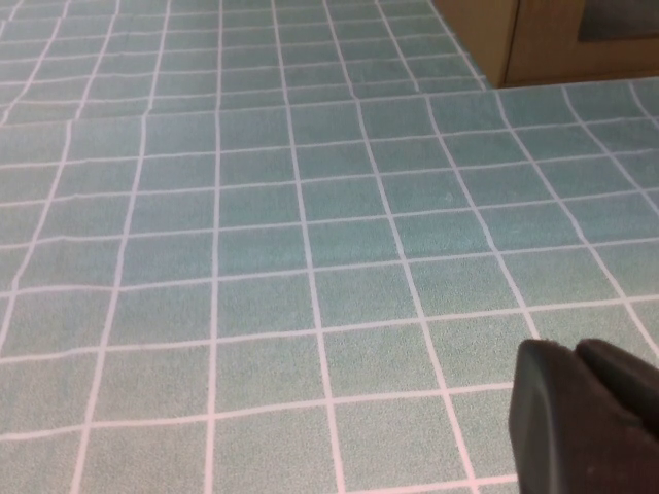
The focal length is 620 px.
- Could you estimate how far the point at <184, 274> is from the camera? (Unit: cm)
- 29.2 cm.
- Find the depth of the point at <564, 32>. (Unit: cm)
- 40.4 cm.
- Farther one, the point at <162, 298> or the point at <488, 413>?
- The point at <162, 298>.
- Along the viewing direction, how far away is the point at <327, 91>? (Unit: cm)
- 42.6 cm.
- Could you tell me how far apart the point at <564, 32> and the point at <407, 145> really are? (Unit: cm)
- 13.4 cm.
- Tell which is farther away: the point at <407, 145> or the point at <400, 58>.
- The point at <400, 58>.
